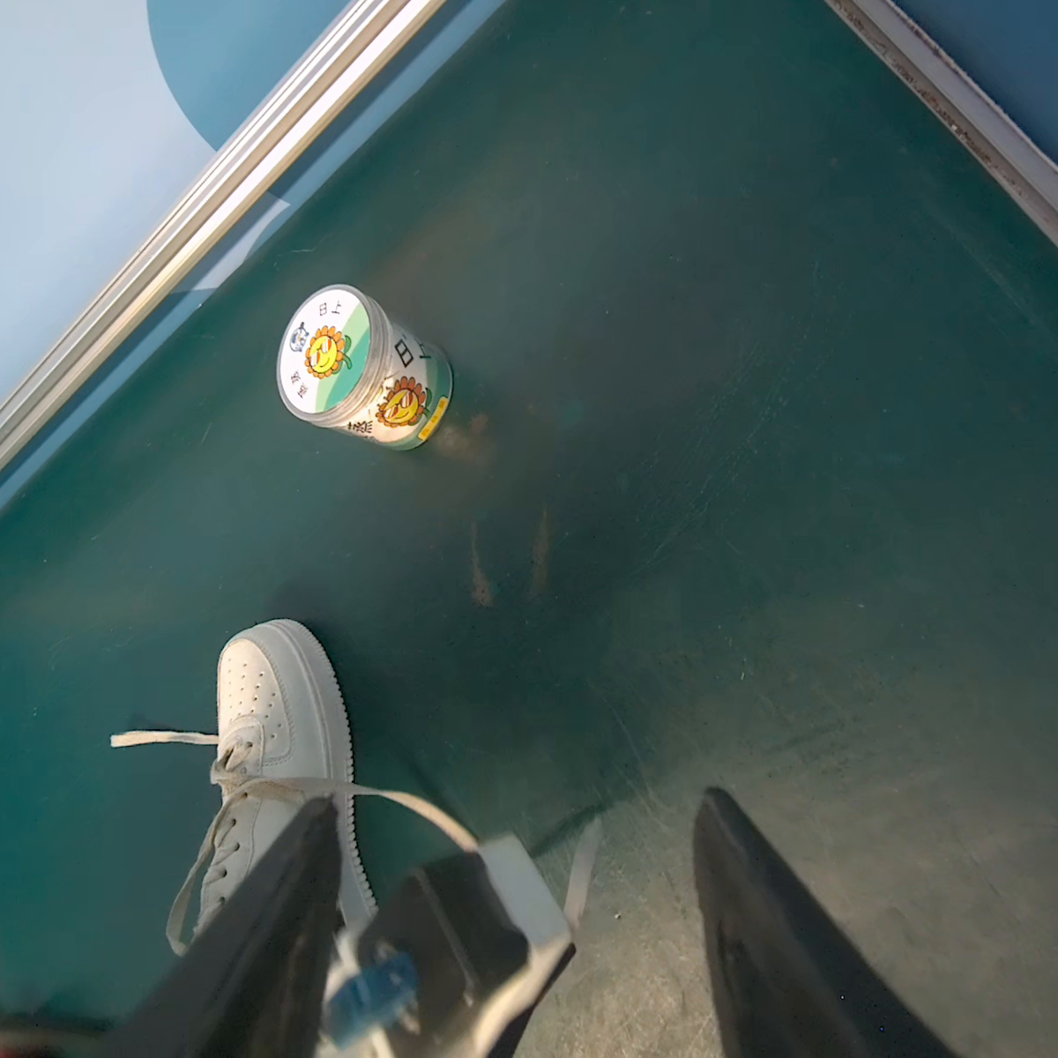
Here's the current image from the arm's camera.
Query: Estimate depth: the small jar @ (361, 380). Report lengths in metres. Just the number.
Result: 0.356
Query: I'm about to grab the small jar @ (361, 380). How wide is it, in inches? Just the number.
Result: 2.8
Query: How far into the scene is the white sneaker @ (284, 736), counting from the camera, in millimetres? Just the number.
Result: 379
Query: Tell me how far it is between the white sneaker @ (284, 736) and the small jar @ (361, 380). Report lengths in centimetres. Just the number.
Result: 21.7
